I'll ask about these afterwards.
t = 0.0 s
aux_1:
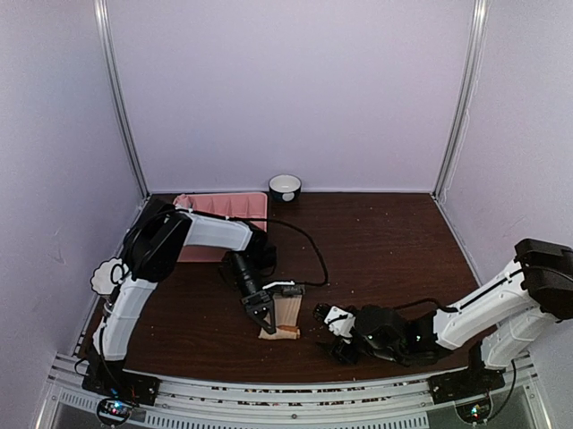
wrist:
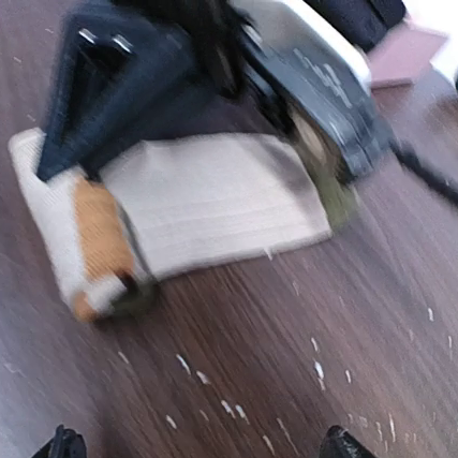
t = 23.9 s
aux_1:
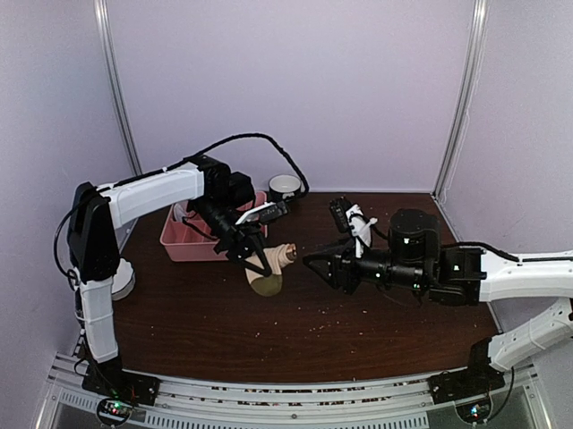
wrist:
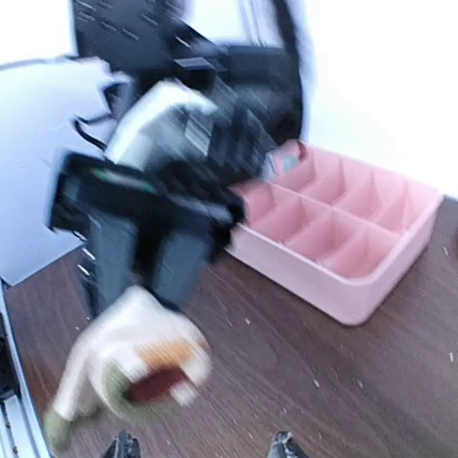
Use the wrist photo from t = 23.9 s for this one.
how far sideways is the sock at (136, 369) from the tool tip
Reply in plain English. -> In the left-right direction, the sock at (136, 369) is displaced from the claw by 20 millimeters left.
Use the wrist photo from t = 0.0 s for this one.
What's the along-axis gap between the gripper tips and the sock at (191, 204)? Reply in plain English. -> Only counting the approach direction, the sock at (191, 204) is forward of the fingertip plane by 108 millimeters.
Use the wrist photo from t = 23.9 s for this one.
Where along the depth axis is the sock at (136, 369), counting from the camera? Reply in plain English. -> The sock at (136, 369) is at a depth of 107 millimeters.
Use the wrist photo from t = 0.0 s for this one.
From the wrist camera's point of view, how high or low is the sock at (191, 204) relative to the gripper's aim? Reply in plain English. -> The gripper-frame vertical offset from the gripper line to the sock at (191, 204) comes out to 39 millimeters up.
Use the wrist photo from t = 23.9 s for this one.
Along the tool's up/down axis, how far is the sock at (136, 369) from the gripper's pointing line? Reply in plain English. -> According to the wrist camera, the sock at (136, 369) sits relative to the claw's center line at 12 millimeters up.
